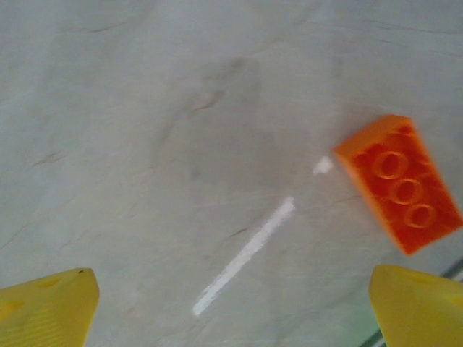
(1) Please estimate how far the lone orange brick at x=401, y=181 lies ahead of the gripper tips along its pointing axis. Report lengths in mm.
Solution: Around 50 mm.
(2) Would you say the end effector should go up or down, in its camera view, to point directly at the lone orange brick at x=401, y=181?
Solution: Up.
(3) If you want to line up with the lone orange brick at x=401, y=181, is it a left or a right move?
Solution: Right.
